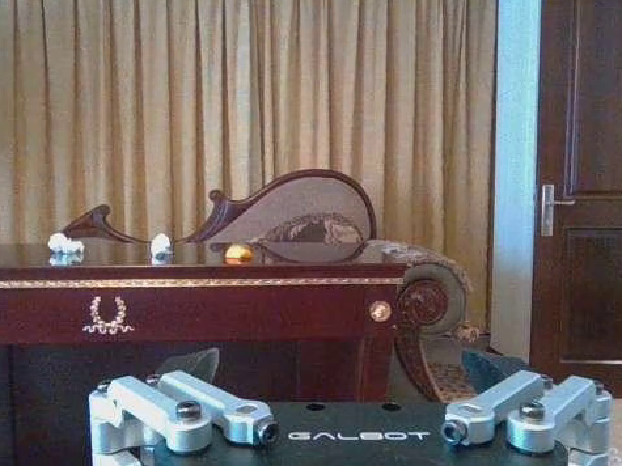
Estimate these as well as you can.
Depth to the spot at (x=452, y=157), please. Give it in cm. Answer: 328.9 centimeters
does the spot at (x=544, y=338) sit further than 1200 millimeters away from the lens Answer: yes
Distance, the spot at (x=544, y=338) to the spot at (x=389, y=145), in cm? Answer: 146.4 centimeters
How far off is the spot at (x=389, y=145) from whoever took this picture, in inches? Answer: 126.9 inches
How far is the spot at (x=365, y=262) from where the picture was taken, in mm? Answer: 1051 millimeters
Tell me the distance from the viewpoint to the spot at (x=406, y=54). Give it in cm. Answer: 320.2 centimeters
